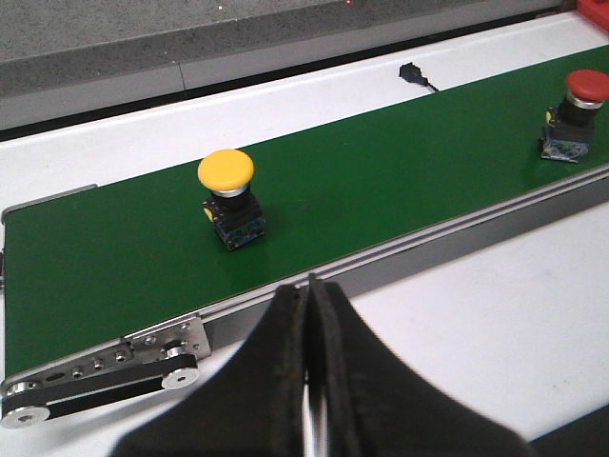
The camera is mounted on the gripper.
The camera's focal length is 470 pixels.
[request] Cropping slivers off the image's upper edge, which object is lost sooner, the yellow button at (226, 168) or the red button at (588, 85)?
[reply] the red button
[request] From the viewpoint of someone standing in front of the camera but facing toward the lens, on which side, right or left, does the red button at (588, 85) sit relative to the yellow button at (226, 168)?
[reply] left
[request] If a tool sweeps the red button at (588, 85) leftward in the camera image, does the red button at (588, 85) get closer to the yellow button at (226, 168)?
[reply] yes
